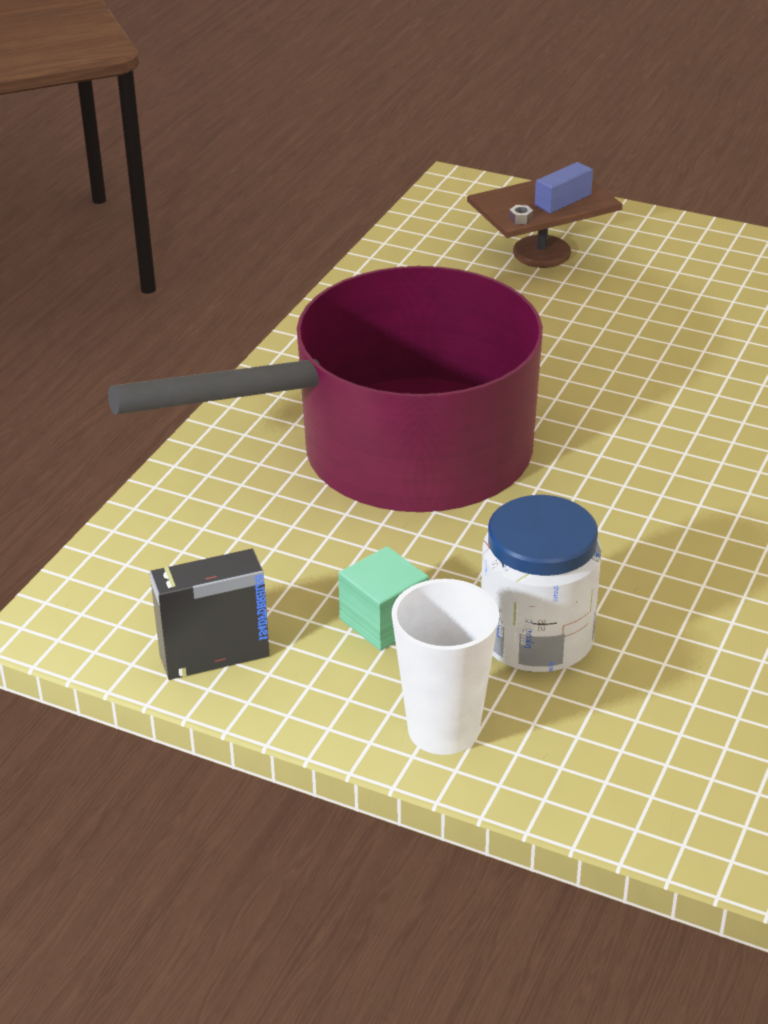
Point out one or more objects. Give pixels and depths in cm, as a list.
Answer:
- pot (398, 354): 154.0 cm
- block (563, 187): 166.9 cm

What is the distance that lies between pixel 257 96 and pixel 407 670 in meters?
2.954

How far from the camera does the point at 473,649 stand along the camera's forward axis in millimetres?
1126

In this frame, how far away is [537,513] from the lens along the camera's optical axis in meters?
1.232

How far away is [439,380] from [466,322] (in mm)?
67

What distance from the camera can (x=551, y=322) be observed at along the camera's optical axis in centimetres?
163.5

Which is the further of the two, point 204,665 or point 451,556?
point 451,556

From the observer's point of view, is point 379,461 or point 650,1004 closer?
point 379,461

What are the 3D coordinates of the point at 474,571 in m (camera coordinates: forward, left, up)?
(1.348, -0.070, -0.046)

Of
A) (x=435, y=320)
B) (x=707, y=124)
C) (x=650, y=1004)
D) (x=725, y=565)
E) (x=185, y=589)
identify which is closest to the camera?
(x=185, y=589)

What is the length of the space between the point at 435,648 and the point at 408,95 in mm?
2959

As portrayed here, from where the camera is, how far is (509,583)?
1.209 m

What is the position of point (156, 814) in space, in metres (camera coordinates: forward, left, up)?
(2.207, 0.288, -0.384)

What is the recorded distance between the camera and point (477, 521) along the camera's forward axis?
4.584ft

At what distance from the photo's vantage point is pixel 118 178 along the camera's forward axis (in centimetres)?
359.4

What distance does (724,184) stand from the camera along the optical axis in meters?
3.543

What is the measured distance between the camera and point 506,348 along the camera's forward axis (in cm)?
149.4

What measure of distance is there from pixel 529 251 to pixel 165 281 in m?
1.640
